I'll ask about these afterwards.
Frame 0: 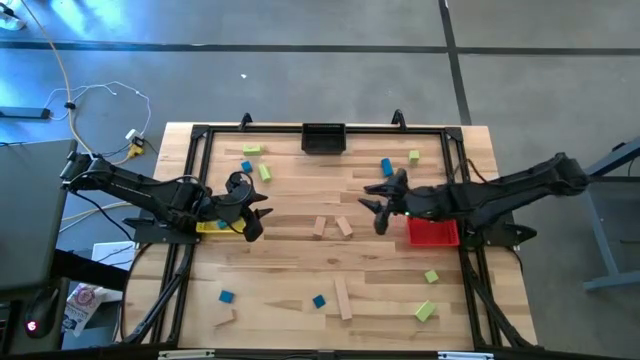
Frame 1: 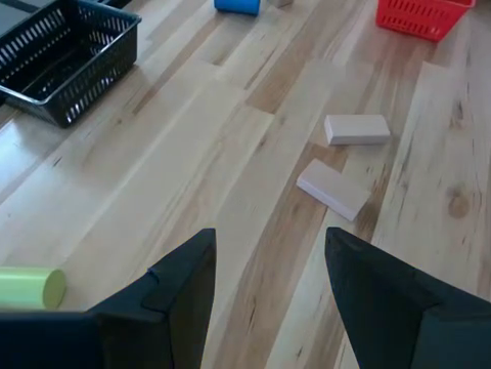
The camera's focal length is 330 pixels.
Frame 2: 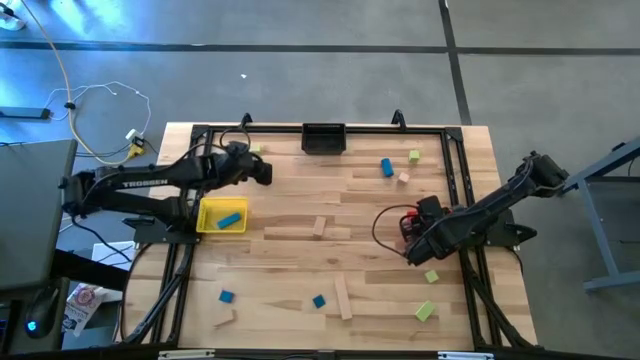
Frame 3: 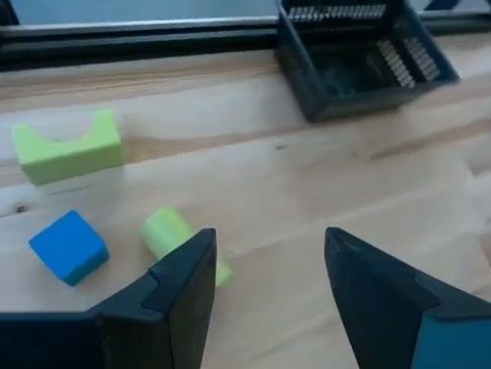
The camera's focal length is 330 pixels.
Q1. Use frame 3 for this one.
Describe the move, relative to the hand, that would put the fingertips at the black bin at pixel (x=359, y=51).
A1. right: 0.115 meters, then up: 0.072 meters, then forward: 0.297 meters

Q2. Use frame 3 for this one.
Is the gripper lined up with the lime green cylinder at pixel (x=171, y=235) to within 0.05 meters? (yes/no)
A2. no

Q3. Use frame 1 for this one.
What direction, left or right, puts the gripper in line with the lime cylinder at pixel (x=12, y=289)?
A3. left

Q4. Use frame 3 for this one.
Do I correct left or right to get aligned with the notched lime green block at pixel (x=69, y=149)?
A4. left

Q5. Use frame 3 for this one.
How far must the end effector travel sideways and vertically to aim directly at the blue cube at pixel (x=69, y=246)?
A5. left: 0.111 meters, then down: 0.040 meters

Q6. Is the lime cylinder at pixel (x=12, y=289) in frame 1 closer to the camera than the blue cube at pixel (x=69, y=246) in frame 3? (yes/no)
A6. no

